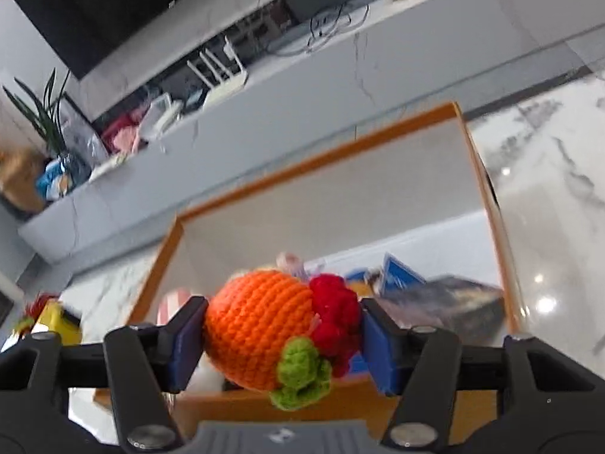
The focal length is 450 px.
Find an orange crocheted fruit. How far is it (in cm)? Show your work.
Pixel: (260, 309)
Opposite edges: (226, 376), (282, 273)
Span in pixels = √((282 - 226)² + (376 - 273)²) = 117 px
True span ≈ 3.4 cm
Distance = focal length × true span / span in pixels = 450 × 3.4 / 117 = 13.1 cm
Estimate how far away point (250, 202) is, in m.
0.413
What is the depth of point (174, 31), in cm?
166.7
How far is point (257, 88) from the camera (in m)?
1.495
